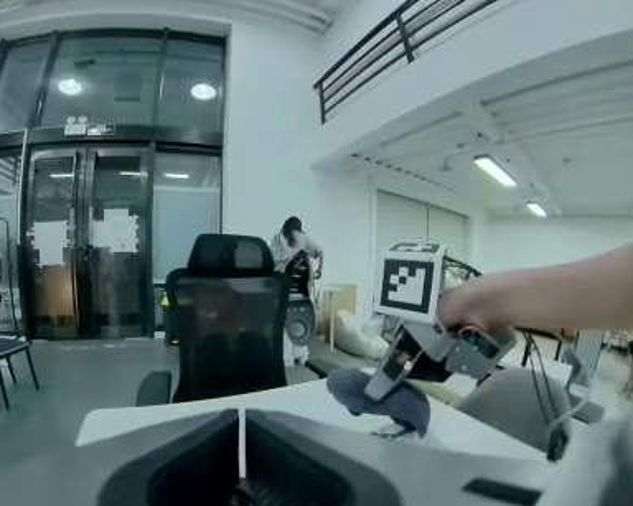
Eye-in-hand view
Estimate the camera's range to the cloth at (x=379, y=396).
about 0.9 feet
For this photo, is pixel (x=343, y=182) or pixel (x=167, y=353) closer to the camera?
pixel (x=167, y=353)
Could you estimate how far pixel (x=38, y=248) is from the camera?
about 5.9 feet
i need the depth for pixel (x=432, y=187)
about 16.6 feet
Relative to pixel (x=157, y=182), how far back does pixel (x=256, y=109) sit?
about 1.5 feet
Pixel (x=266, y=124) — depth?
about 10.4 feet
